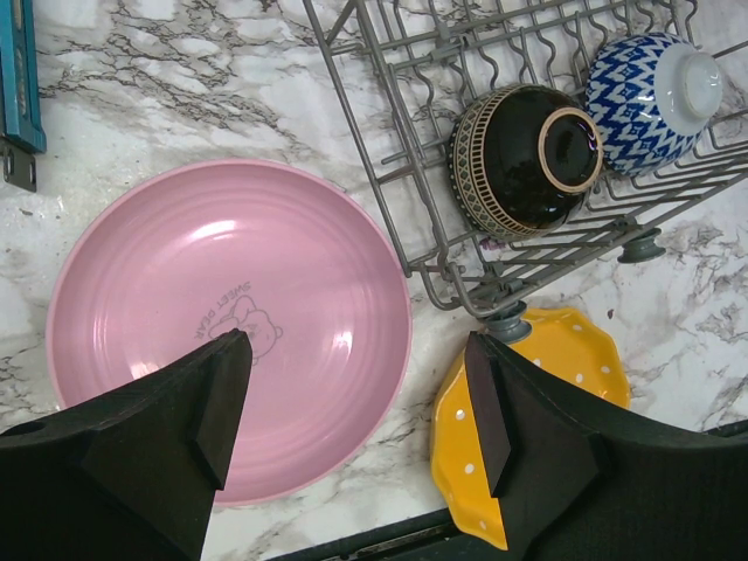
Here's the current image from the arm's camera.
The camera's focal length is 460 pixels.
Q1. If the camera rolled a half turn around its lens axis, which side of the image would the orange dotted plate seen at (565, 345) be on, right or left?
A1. left

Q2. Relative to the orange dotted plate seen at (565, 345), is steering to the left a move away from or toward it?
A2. away from

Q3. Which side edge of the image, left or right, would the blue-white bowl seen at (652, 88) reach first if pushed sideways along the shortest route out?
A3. right

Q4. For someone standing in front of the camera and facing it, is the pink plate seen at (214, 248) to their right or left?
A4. right

